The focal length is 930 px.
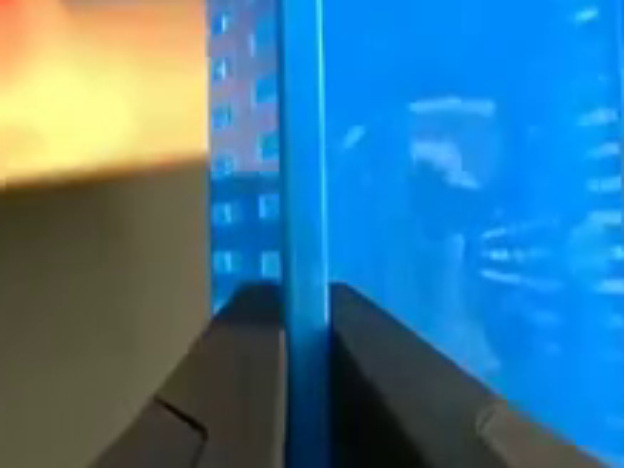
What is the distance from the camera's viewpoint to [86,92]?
0.215 metres

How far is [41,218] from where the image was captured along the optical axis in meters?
0.357

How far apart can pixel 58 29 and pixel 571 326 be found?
13.4 cm

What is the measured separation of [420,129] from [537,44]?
38 mm

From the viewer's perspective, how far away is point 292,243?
96 mm

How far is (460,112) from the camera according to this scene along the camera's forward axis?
7.60 inches

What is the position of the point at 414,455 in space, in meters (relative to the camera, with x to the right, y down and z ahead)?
(0.007, 0.016, 0.069)

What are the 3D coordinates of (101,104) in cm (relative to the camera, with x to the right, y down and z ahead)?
(-5.1, -3.1, 21.7)

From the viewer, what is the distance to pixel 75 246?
0.362 m

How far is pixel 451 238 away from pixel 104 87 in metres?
0.090

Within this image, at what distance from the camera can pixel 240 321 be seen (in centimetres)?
9.3

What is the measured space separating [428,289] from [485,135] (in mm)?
35

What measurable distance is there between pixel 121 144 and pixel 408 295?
0.263 feet

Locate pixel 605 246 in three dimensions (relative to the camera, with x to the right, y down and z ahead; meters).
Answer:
(0.064, 0.002, 0.210)

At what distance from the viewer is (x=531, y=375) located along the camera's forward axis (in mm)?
197

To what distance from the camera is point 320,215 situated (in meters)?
0.098

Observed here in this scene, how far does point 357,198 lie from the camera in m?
0.180
